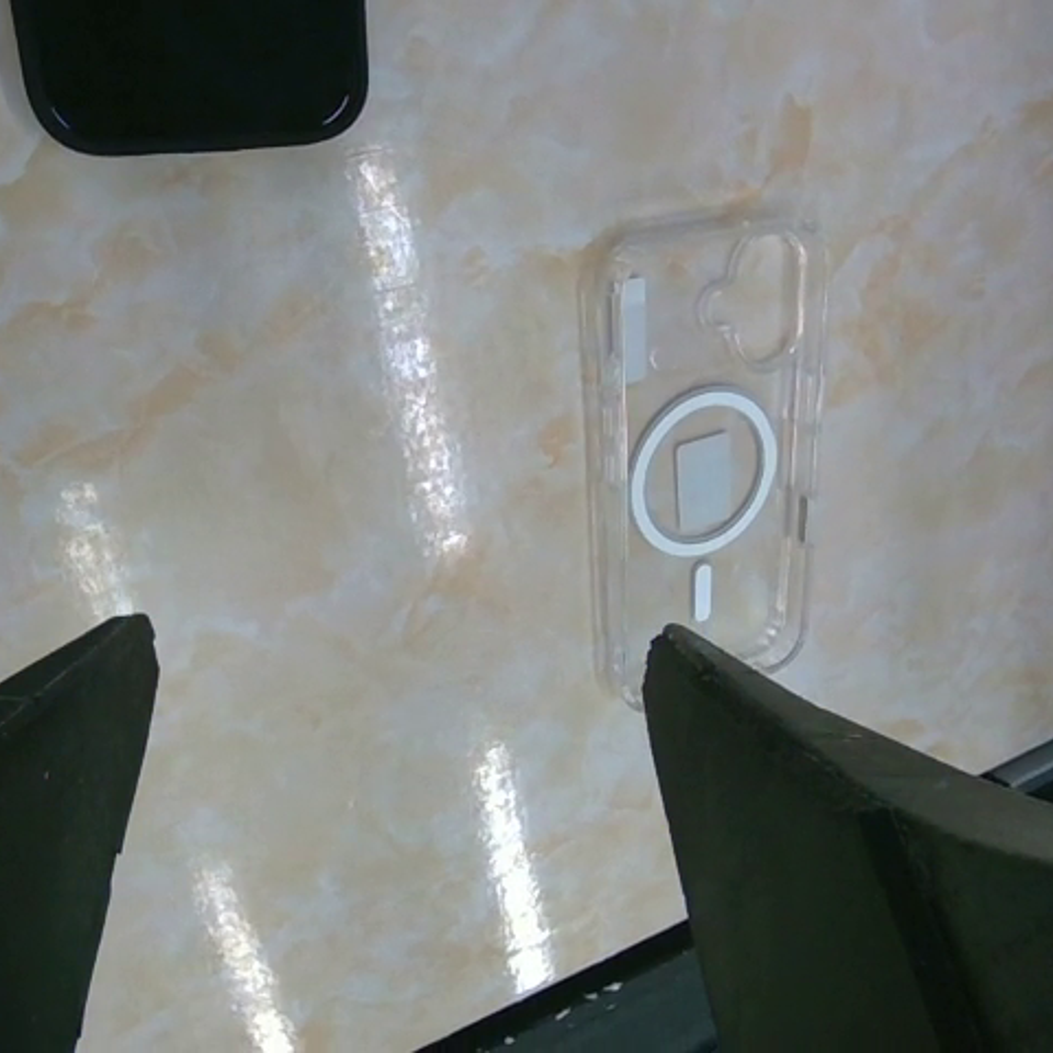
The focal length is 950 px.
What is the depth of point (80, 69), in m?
0.198
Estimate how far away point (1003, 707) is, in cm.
39.9
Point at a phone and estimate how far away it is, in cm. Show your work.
Position in the image: (159, 75)
Edge pixels: (25, 77), (367, 77)
Size in the image = 367 - 25 = 342 px
True size ~ 7.5 cm
Depth = focal length * true size / size in the image = 950 * 7.5 / 342 = 20.8 cm
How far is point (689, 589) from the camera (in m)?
0.317
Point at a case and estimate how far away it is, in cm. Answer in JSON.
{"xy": [700, 284], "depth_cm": 28.1}
